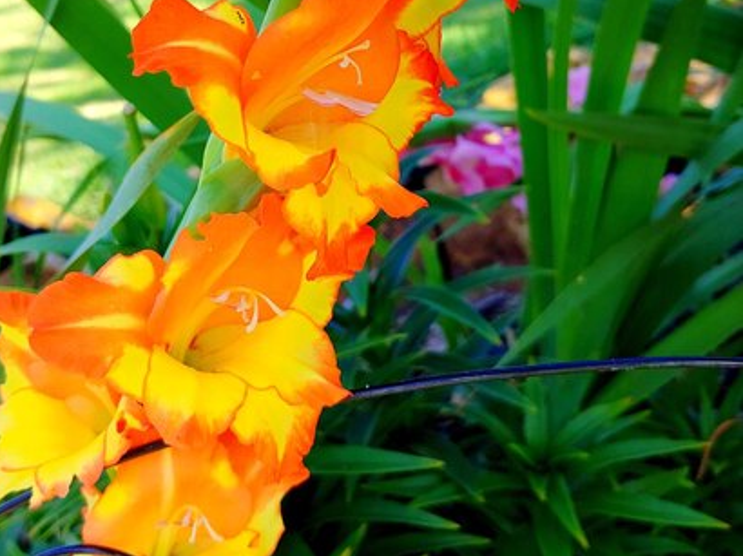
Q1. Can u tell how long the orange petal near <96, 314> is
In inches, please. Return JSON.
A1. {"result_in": 2.1}

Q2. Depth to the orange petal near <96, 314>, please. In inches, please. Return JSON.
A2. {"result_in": 23.8}

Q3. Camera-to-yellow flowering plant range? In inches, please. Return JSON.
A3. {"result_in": 23.8}

